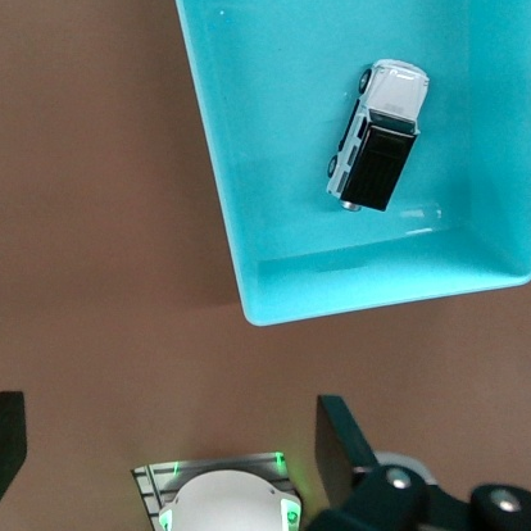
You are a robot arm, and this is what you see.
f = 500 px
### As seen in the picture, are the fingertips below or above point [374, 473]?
Above

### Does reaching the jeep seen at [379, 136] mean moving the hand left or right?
right

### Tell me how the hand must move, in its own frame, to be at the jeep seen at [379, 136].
Right by 155 mm, up by 104 mm and forward by 259 mm

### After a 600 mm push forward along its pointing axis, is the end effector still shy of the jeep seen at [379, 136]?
Nope

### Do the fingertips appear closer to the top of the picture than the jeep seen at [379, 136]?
Nope

